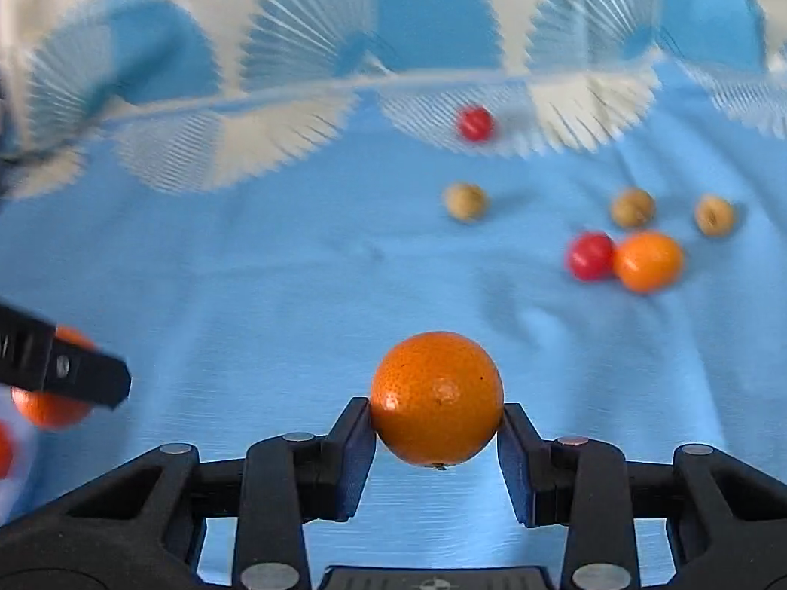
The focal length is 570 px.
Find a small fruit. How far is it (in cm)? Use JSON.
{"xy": [592, 255], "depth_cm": 31.5}
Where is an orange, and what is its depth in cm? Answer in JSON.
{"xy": [437, 387], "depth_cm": 12.6}
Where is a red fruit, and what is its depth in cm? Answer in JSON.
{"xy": [474, 122], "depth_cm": 44.5}
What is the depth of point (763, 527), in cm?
6.2
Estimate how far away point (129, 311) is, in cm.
35.2
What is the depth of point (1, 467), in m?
0.240
